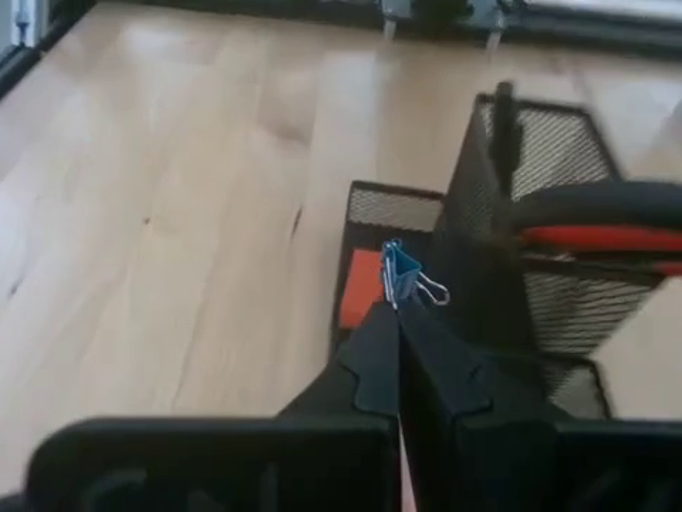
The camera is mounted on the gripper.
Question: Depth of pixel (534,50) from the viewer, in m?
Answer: 0.471

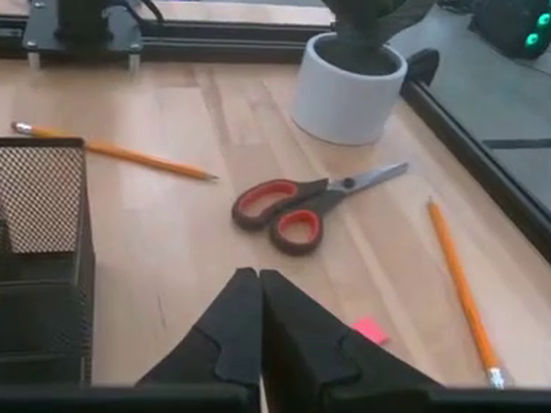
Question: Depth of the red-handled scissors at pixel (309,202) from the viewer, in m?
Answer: 0.395

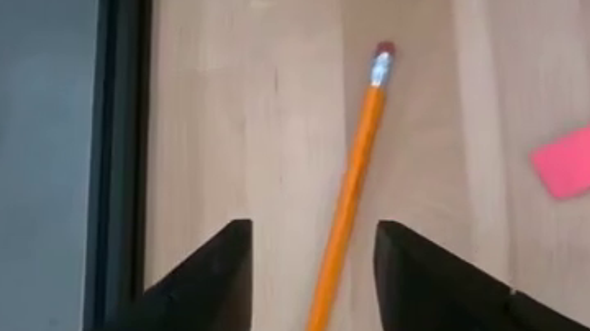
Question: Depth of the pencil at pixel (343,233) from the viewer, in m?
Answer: 0.218

